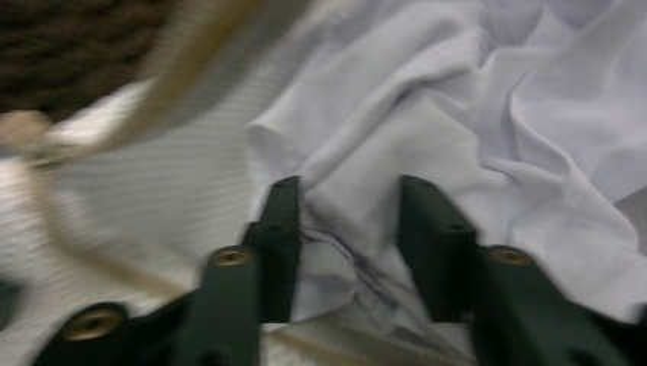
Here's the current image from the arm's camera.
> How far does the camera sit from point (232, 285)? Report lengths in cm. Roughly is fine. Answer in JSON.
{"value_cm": 6}
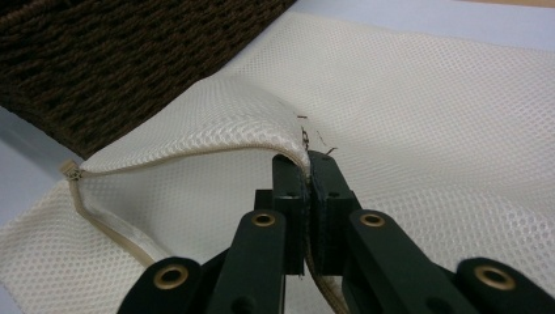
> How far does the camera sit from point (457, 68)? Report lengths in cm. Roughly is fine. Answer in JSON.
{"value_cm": 25}
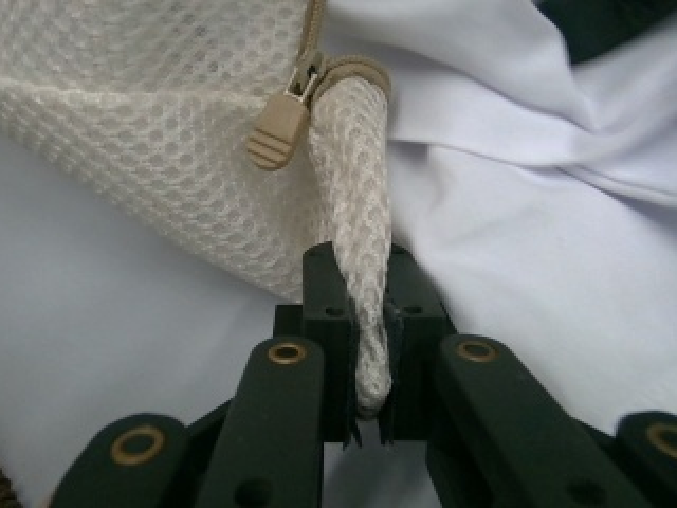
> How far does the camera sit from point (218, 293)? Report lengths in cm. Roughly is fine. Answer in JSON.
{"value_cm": 12}
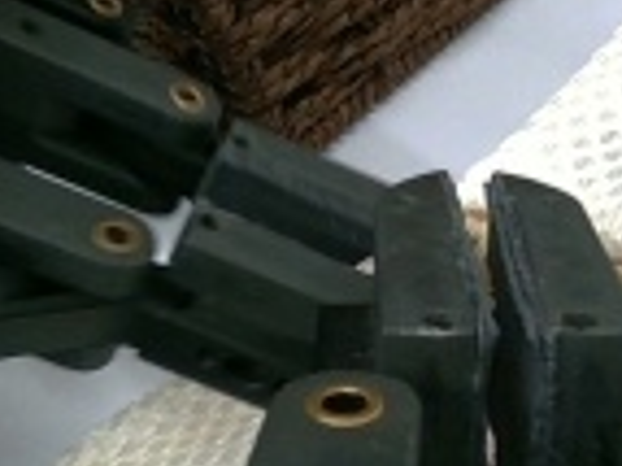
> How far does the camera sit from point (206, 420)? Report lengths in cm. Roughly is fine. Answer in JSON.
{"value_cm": 14}
